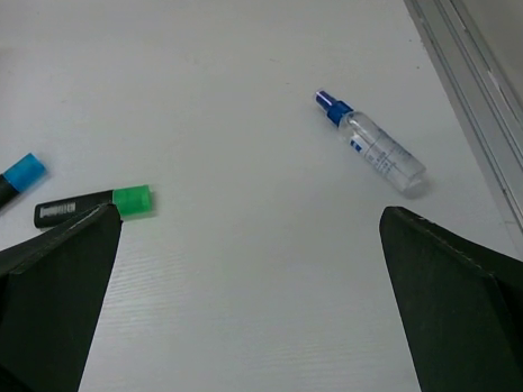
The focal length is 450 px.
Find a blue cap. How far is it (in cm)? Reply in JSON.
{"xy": [29, 169], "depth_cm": 41.7}
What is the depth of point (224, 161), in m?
0.43
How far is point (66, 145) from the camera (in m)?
0.45
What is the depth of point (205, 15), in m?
0.54
